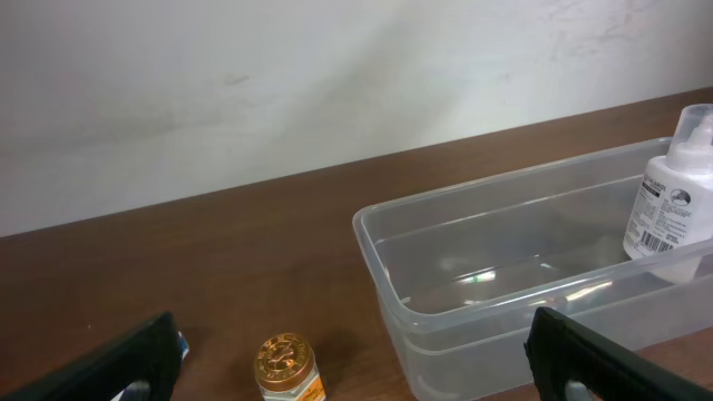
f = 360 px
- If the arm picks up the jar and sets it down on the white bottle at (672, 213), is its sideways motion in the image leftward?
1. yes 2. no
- 2. no
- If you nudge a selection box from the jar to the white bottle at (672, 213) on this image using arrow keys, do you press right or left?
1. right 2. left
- 1. right
